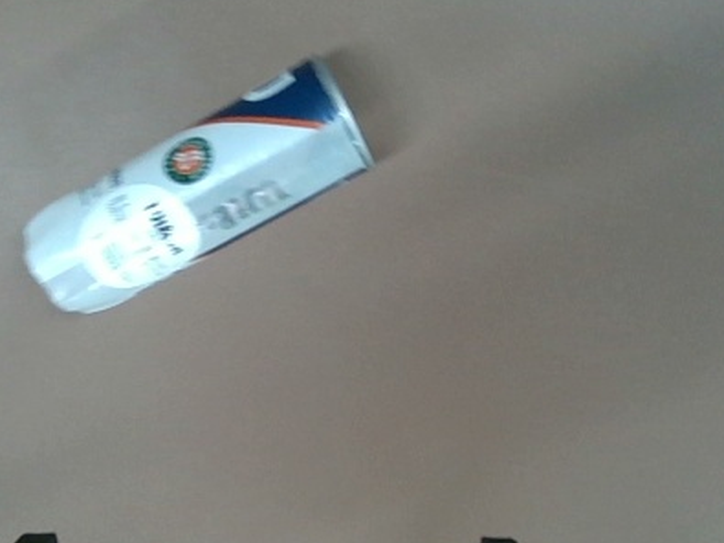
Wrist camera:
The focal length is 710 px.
[request] whats closer to the camera the spot at (622, 421) or the can @ (195, 213)
[reply] The can @ (195, 213).
[request] The spot at (136, 33) and the spot at (640, 441): how much farther off is the second one? (Unit: cm)
[reply] About 10.1cm.
[request] Can you tell how far the spot at (647, 24) is from the camera? (Unit: cm)
[reply] About 47.1cm.
[request] please estimate depth for the spot at (142, 129)
(Unit: cm)
[reply] About 46.1cm.
[request] Quick sanity check: the spot at (173, 74) more than 26cm out from the camera?
[reply] Yes.
[request] What's the depth of the spot at (74, 112) in this frame? (Unit: cm)
[reply] About 45.4cm.
[request] Could you work out the distance between the can @ (195, 213) and the spot at (74, 112)? (Unit: cm)
[reply] About 12.5cm.
